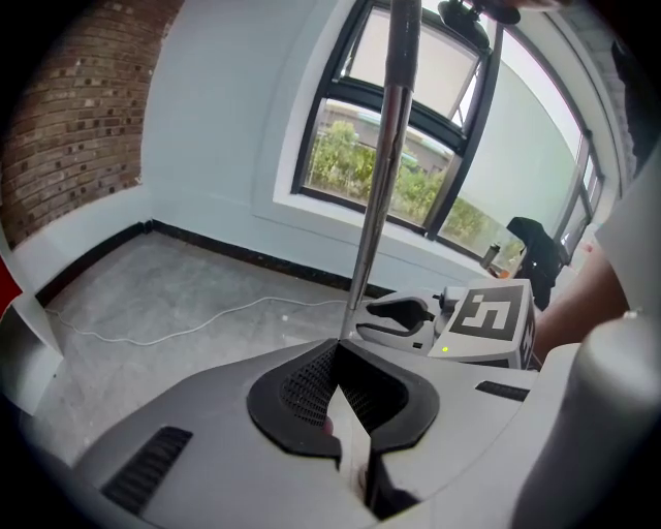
Query: How distant is point [261, 298] from the handle at [378, 196] (m)? Roughly is fine. Digits only.
Result: 0.68
Query: Now find how far point [300, 175] is from point [275, 256]. (Unit: m) Roughly is fine. Digits only.
Result: 0.47
Query: Distance of the handle at [378, 196] from the lens (m)? Roughly is fine. Digits only.
Result: 0.12
Query: Let me check the distance from point [226, 323] to point [251, 269]. (Unit: m) Roughly is fine. Digits only.
Result: 0.35
Query: Give the depth of point [226, 323] relative to the camera. (Unit: m) Roughly is fine. Digits only.
Result: 0.50
Query: Find out if point [300, 175] is farther than 0.48m from the camera
(Y/N)
Result: Y
Query: Compute the depth of point [217, 267] in camera coordinates. (Unit: m) Roughly is fine. Digits only.
Result: 0.71
